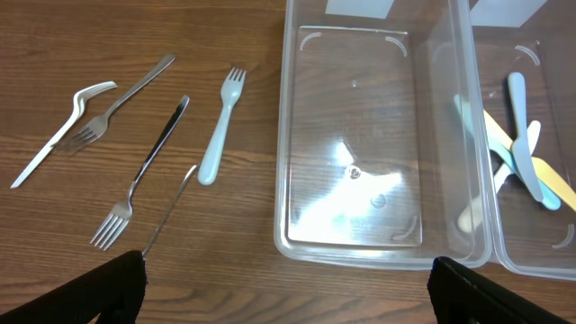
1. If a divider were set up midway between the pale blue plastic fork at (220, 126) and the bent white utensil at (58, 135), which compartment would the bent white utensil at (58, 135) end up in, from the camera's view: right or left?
left
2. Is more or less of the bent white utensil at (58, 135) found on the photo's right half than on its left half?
less
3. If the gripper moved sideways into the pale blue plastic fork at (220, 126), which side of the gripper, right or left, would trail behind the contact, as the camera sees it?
right
